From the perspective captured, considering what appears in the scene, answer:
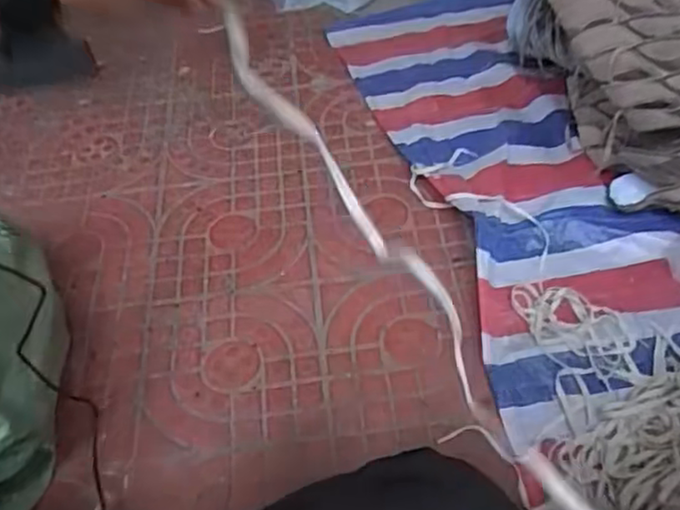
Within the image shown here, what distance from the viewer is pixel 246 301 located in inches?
39.26

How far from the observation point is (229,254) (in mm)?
1064

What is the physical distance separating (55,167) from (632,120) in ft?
3.165

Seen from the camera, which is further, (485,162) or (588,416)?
(485,162)

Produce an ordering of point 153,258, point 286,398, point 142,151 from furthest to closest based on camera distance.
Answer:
point 142,151
point 153,258
point 286,398

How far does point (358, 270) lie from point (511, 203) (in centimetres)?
26.6

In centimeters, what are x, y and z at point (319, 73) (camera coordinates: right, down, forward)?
(-4.1, -37.1, 135.1)

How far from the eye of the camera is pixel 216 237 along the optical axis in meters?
1.075

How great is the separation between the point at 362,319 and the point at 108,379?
0.360m

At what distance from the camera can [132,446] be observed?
87.1cm

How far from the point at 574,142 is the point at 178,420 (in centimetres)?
76.3

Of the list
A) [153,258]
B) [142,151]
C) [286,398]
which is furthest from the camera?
[142,151]

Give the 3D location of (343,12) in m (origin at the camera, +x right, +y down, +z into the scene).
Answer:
(0.009, -0.530, 1.436)

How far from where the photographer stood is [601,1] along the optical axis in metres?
0.868

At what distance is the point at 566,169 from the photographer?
1069mm

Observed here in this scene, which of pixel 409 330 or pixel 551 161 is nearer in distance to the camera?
pixel 409 330

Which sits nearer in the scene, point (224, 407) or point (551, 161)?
point (224, 407)

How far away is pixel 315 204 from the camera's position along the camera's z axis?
3.597ft

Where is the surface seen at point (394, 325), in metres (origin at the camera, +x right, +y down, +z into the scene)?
(0.078, 0.098, 0.936)

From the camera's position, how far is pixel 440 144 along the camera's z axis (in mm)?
1147

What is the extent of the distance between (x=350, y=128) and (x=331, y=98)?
81mm

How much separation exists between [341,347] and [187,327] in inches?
8.90

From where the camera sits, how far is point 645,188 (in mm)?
983
